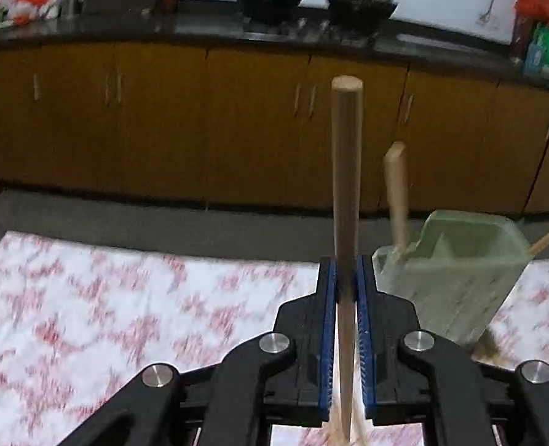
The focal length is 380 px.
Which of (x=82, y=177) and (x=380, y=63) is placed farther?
(x=82, y=177)

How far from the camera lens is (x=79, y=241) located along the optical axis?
4.699 ft

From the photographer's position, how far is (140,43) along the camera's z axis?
1.249m

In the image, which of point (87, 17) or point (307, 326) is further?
point (87, 17)

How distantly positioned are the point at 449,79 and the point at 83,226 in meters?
1.641

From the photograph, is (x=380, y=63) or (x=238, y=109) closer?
(x=380, y=63)

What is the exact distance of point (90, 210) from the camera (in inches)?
63.32

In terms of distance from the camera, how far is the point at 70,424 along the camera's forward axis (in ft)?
0.875

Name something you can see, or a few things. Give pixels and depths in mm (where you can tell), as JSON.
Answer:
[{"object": "long wooden chopstick", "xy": [346, 173]}, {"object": "pale green perforated utensil holder", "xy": [455, 272], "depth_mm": 275}]

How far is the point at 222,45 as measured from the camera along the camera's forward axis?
1.261m

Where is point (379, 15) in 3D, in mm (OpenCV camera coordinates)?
(415, -862, 1364)

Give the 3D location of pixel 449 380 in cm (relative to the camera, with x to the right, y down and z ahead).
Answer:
(3.2, 3.2, 6.3)

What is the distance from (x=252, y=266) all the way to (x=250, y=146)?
3.557 feet

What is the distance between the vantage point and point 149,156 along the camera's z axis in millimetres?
1521

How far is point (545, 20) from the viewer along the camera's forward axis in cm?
140.5

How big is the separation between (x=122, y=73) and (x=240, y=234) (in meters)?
0.807

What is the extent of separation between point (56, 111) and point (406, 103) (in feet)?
4.847

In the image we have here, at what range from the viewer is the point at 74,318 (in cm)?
36.6
